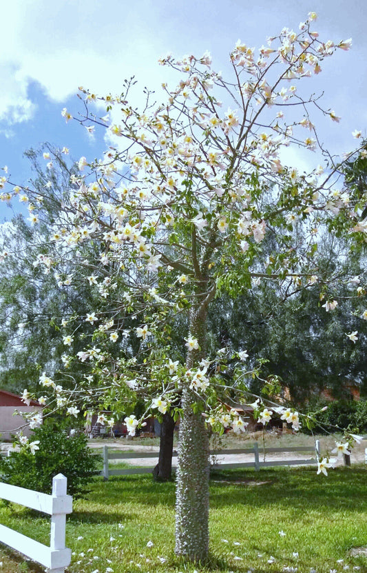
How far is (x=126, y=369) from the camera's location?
6070 millimetres

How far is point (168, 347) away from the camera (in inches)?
263

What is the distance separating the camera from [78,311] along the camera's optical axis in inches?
498

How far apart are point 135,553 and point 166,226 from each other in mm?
3786

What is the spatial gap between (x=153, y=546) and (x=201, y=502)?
3.72ft

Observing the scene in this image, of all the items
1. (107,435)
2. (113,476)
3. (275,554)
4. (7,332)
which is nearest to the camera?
(275,554)

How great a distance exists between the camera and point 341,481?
47.0 feet

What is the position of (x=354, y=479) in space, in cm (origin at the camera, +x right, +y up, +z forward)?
(467, -527, 1480)

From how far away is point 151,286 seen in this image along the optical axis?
6.65 metres

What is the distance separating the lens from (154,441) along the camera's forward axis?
2894cm

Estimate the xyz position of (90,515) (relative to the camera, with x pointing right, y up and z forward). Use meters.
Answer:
(-1.54, -3.78, 8.94)

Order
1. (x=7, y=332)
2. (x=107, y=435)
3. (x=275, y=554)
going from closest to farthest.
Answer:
(x=275, y=554) → (x=7, y=332) → (x=107, y=435)

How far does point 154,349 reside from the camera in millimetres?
6945

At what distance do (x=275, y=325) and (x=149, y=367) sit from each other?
6427mm

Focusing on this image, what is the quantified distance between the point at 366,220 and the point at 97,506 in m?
7.38

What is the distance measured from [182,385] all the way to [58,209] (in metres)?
2.59

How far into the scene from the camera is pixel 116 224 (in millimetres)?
5773

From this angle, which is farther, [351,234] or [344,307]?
[344,307]

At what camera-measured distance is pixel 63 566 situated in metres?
4.61

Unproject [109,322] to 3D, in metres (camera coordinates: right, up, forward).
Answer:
(-0.94, -0.46, 6.94)

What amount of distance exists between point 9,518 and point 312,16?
807 centimetres

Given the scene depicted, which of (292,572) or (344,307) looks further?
(344,307)

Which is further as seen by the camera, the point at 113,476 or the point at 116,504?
the point at 113,476
